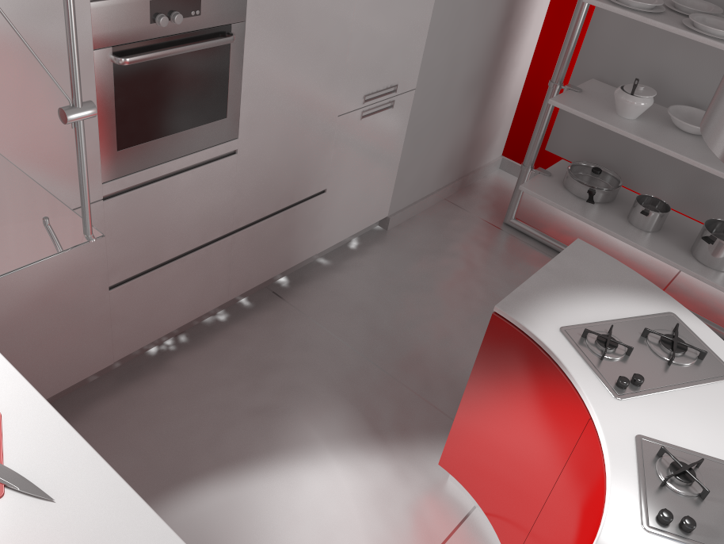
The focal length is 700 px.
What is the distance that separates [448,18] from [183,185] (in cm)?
167

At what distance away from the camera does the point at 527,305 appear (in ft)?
7.29

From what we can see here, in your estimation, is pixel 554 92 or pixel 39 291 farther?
pixel 554 92

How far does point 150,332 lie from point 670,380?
1.95m

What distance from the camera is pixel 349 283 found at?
11.8 feet

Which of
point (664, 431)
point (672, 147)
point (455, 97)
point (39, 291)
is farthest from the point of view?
point (455, 97)

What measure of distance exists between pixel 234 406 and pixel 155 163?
3.36 ft

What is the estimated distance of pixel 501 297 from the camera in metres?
3.72

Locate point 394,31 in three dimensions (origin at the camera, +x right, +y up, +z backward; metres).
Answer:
(0.15, 1.08, -3.16)

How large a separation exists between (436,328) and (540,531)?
139 cm

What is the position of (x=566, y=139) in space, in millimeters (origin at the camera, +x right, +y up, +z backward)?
(1225, 794, -4215)

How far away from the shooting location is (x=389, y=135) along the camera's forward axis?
358 centimetres

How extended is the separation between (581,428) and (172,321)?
5.71 ft

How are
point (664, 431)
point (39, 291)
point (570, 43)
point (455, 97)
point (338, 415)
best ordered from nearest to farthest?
point (664, 431) → point (39, 291) → point (338, 415) → point (570, 43) → point (455, 97)

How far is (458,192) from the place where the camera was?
14.9 ft

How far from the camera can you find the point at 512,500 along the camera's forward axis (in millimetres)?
2341

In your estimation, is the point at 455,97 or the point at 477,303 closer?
the point at 477,303

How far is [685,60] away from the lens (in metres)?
3.64

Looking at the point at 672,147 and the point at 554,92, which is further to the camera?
the point at 554,92

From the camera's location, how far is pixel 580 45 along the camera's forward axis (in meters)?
4.25

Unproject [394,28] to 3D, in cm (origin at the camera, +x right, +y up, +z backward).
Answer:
(14, 109, -315)

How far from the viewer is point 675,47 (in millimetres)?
3645

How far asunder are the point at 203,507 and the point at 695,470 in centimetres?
158
